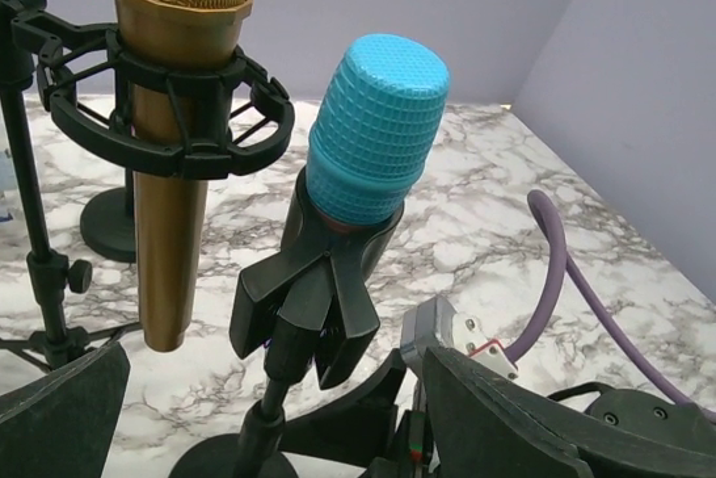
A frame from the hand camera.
The pole @ 270,407: how far in front of the fingers, along the direction the hand points?
Around 50 millimeters to go.
How much lateral travel brings the tool tip in line with the pole @ 270,407?
Maybe 9 millimeters to the left.
